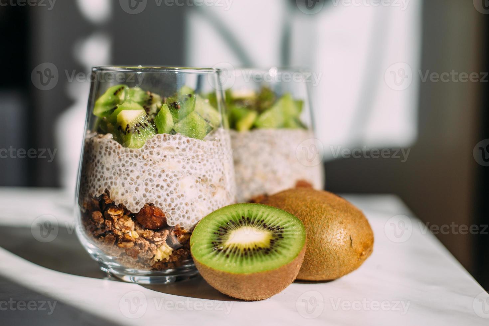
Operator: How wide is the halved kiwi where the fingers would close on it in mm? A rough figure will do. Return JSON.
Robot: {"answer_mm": 51}
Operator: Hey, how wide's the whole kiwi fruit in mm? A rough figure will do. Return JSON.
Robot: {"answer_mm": 48}
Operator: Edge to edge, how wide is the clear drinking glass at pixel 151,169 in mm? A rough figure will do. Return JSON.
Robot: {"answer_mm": 72}
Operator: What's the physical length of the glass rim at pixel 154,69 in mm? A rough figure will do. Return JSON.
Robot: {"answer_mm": 59}
